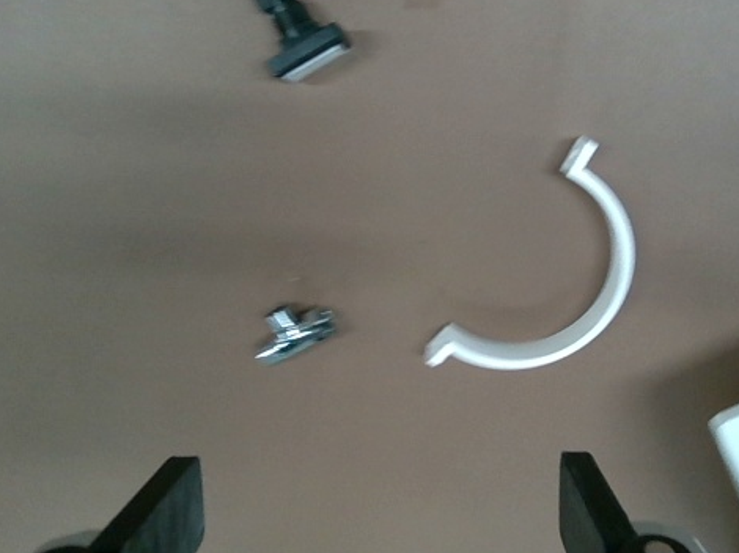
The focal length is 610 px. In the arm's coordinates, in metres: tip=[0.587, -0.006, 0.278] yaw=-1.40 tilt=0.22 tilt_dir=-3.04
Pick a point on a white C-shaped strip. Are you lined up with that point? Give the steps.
White C-shaped strip: pixel (497, 355)
Where the gripper would land: (413, 203)
Error right in the image ≈ 0.059 m
Error up in the image ≈ -0.115 m
Image right, in the arm's axes = (cos(yaw), sin(yaw)) = (cos(-1.40), sin(-1.40)) = (0.170, -0.985)
Image up, in the arm's axes = (-sin(yaw), cos(yaw)) = (0.985, 0.170)
Move = error right × image right + error up × image up = 0.059 × (0.170, -0.985) + (-0.115) × (0.985, 0.170) = (-0.103, -0.078) m
Goal = tip + move = (0.587, -0.006) + (-0.103, -0.078) = (0.484, -0.084) m
Distance to move = √((-0.103)² + (-0.078)²) = 0.129 m
Lined up (within 0.02 m)? 0.129 ≥ 0.02, so no
